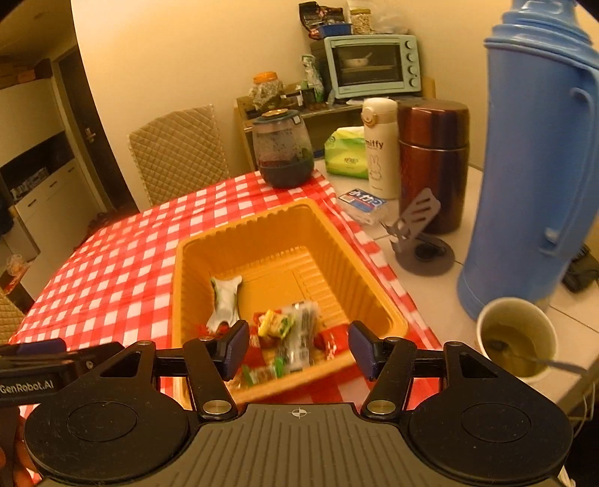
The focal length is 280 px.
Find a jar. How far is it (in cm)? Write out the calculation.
Position in the image: (283, 149)
Edge pixels: (254, 154), (311, 143)
Size in the image = √((311 - 254)² + (154 - 143)²) = 58 px
True size ≈ 12.2 cm
Distance from the camera = focal length · true size / size in the image = 280 · 12.2 / 58 = 58.9 cm
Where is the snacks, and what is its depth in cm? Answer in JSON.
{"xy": [285, 328], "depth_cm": 28.0}
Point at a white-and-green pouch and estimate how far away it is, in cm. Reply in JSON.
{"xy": [224, 299], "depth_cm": 33.8}
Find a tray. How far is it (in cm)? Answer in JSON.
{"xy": [210, 239], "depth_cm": 39.2}
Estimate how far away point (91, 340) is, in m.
0.35
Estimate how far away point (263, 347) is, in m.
0.30
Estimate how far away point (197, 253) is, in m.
0.39
